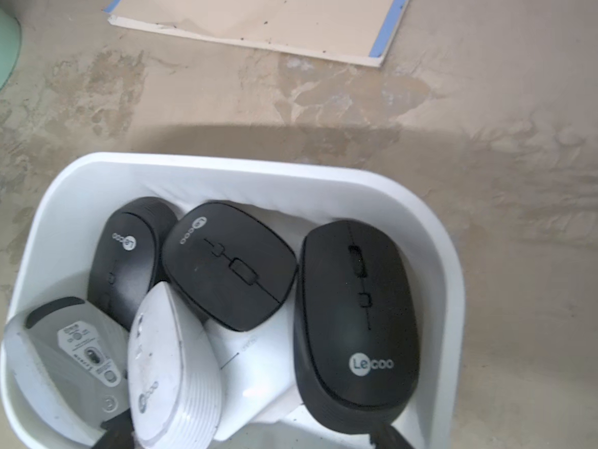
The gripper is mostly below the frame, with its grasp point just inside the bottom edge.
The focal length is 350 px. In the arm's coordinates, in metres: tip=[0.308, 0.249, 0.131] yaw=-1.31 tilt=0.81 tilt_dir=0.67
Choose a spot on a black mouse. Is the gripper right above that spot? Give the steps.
Black mouse: pixel (357, 338)
Going straight down, the gripper lands at: (314, 408)
Gap right in the picture ≈ 0.021 m
Gap up in the picture ≈ 0.029 m
Picture right, in the arm's axes = (cos(yaw), sin(yaw)) = (cos(-1.31), sin(-1.31)) = (0.258, -0.966)
Picture up, in the arm's axes = (-sin(yaw), cos(yaw)) = (0.966, 0.258)
Move = gap right × picture right + gap up × picture up = 0.021 × (0.258, -0.966) + 0.029 × (0.966, 0.258) = (0.033, -0.013) m
New position = tip + move = (0.308, 0.249) + (0.033, -0.013) = (0.341, 0.236) m
Distance to move = √(0.033² + (-0.013)²) = 0.035 m
Lined up (within 0.02 m)? 0.035 ≥ 0.02, so no
